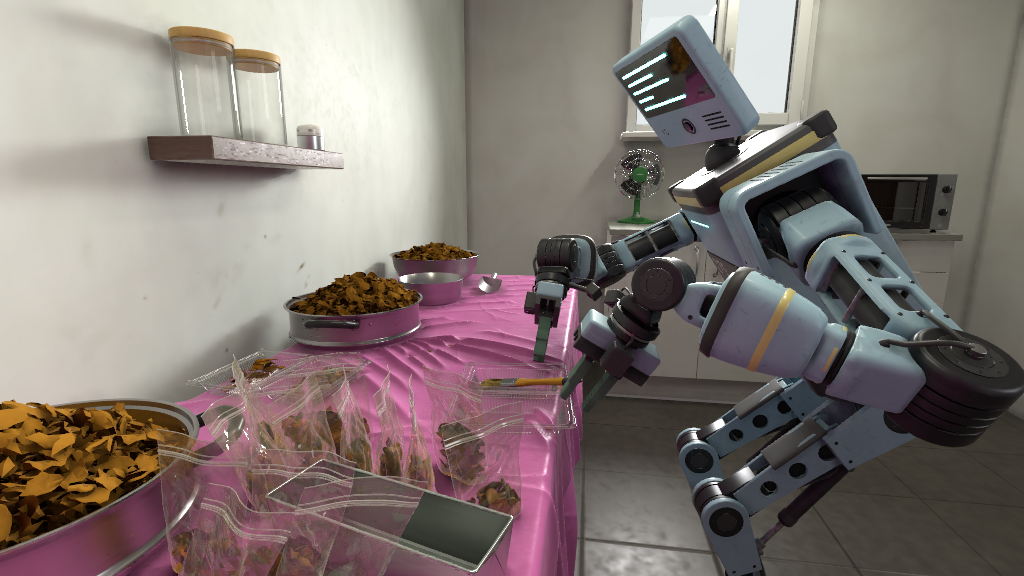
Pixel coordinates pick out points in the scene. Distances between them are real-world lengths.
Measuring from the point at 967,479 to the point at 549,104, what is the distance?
2.574 m

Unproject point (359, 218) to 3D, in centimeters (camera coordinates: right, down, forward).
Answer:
(-50.9, -23.2, 165.3)

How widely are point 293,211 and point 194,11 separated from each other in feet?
1.554

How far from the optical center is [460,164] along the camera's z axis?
291.3cm

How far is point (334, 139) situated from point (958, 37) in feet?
10.248

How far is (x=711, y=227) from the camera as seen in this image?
3.120 feet

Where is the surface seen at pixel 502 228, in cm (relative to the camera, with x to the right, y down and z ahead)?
(-5.9, -37.1, 308.9)

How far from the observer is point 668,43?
0.848 m

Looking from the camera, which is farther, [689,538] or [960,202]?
[960,202]

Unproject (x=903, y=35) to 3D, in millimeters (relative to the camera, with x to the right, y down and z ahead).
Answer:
(2032, -1311, 2570)

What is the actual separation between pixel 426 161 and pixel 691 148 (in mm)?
1533

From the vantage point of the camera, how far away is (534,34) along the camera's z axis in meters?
2.840

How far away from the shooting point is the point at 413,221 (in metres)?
2.164

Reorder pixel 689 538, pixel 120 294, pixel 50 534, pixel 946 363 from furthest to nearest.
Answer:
pixel 689 538 → pixel 120 294 → pixel 946 363 → pixel 50 534

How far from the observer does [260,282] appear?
116.2 cm

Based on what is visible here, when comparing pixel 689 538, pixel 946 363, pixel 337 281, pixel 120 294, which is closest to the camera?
pixel 946 363

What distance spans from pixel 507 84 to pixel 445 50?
0.488m

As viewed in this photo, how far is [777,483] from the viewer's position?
99.7 centimetres

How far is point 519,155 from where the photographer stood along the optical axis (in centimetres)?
298.6

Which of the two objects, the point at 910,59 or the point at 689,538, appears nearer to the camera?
the point at 689,538

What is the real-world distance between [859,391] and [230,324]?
3.668 feet

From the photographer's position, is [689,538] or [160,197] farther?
[689,538]

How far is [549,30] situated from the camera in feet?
9.263
